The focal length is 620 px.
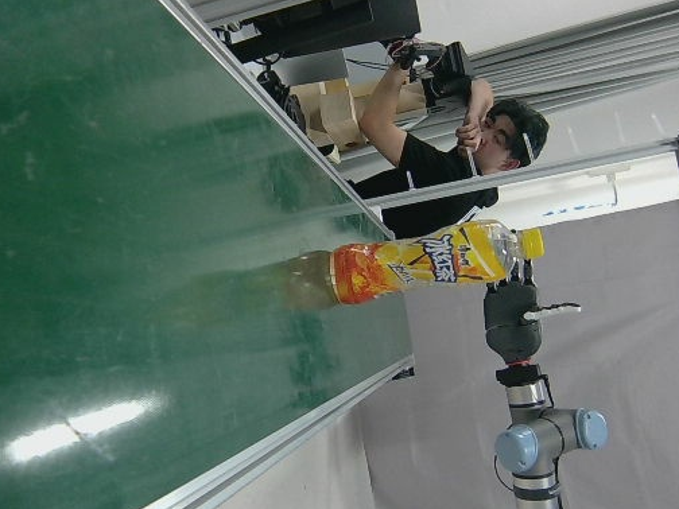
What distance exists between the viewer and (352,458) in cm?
148.9

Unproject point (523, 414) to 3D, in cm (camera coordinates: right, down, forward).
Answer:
(35.5, 30.9, 120.8)

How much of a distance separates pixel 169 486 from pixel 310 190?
0.42 metres

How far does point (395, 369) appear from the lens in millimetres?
1031

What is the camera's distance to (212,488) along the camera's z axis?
0.967ft

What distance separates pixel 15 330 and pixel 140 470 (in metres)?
0.08

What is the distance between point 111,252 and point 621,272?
1.53 meters

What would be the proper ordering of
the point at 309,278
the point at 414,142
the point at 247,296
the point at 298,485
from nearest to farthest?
the point at 247,296, the point at 309,278, the point at 298,485, the point at 414,142

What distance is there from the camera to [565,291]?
1586 mm

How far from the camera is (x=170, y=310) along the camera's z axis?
0.29 m

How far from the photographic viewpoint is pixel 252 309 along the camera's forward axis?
0.40 meters

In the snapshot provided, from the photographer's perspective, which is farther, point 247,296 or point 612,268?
point 612,268

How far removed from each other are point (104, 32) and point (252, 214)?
0.591ft

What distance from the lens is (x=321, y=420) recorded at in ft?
1.71

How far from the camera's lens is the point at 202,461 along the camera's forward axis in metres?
0.29

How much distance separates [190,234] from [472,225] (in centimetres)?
43.2

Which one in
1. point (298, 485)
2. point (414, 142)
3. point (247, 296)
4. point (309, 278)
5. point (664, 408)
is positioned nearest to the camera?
point (247, 296)

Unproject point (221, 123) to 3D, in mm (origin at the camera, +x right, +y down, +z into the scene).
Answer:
(-77, -86, 406)

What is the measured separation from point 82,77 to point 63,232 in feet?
0.24

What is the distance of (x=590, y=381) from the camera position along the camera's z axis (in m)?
1.54

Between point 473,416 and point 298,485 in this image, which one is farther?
point 473,416

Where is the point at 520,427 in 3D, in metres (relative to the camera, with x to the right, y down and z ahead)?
(0.329, 0.316, 1.135)

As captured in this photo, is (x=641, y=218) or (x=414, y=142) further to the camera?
(x=414, y=142)
